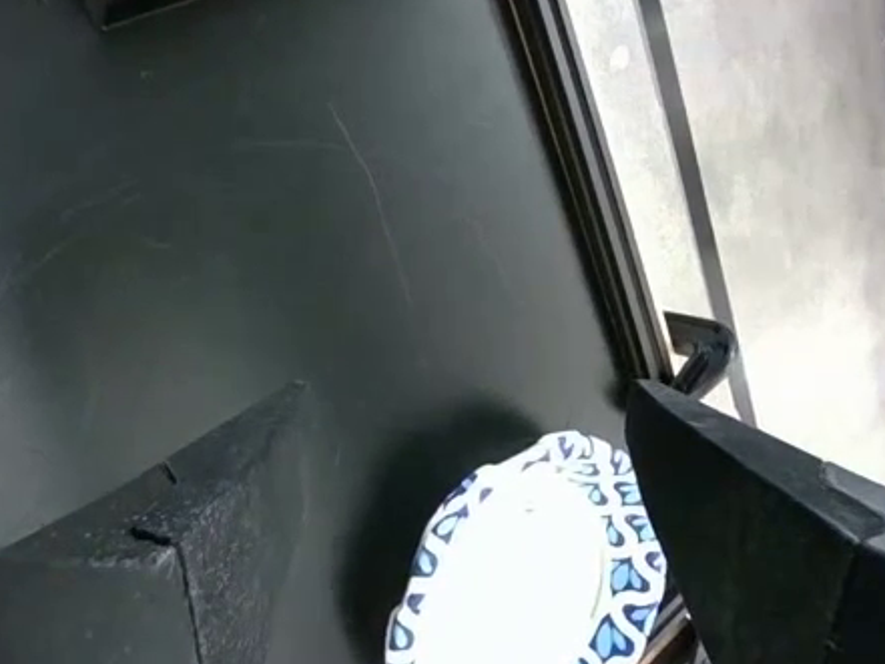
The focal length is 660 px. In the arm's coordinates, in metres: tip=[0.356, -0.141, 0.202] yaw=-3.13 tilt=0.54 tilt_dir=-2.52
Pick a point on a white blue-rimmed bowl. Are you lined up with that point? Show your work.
White blue-rimmed bowl: pixel (538, 566)
Where the gripper would land: (245, 321)
Gap right in the image ~ 0.175 m
Gap up in the image ~ -0.157 m
Image right, in the arm's axes = (cos(yaw), sin(yaw)) = (cos(-3.13), sin(-3.13)) = (-1.000, -0.012)
Image up, in the arm's axes = (-sin(yaw), cos(yaw)) = (0.012, -1.000)
Move = gap right * image right + gap up * image up = 0.175 * (-1.000, -0.012) + (-0.157) * (0.012, -1.000) = (-0.177, 0.155) m
Target = tip + move = (0.356, -0.141) + (-0.177, 0.155) = (0.179, 0.014) m
Length of the move = sqrt((-0.177)**2 + 0.155**2) = 0.235 m
Lined up (within 0.02 m)? 0.235 >= 0.02, so no
